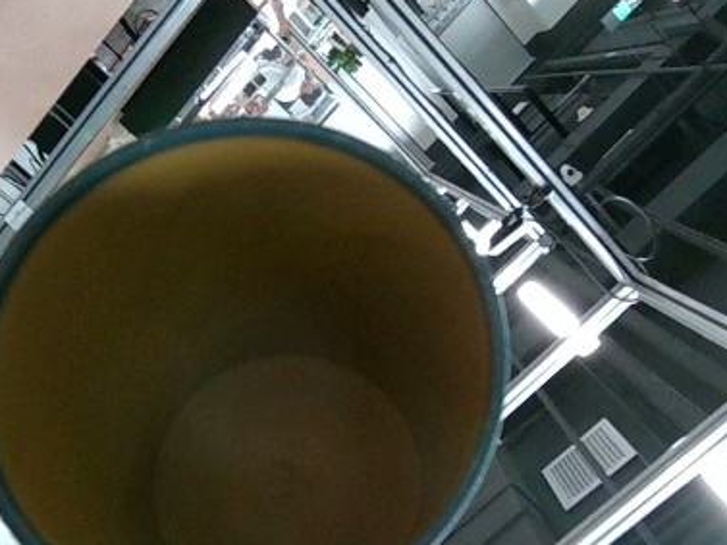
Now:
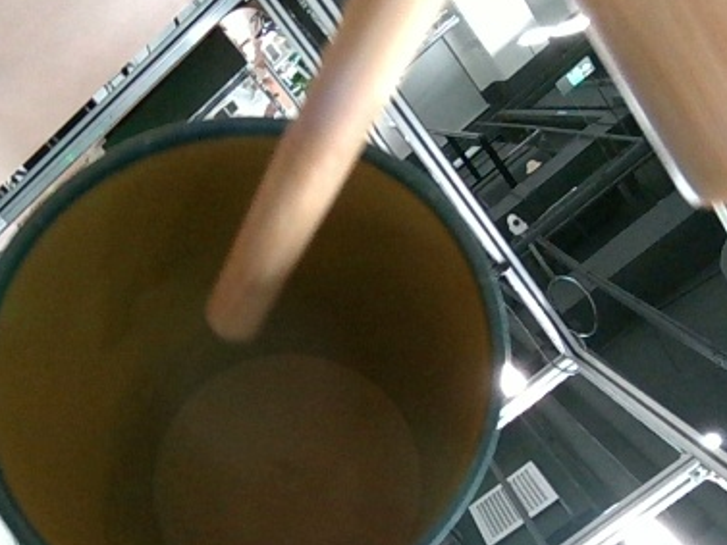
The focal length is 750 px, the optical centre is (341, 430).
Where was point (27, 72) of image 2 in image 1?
out of view
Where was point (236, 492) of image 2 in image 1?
moved
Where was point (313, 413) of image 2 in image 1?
moved
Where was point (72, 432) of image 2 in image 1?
on the gripper
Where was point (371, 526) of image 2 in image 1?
moved
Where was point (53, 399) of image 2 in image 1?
on the gripper
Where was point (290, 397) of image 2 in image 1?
moved
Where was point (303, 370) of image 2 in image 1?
moved
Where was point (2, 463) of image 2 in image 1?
on the gripper
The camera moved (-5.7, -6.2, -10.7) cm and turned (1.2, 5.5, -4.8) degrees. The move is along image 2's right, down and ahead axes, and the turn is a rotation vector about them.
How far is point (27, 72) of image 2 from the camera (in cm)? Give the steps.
Match in image 1: out of view, so can't triangulate
Depth ≈ 102.4 cm
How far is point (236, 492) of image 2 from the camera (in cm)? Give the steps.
Match in image 1: it moved, so can't triangulate
Depth ≈ 14.5 cm
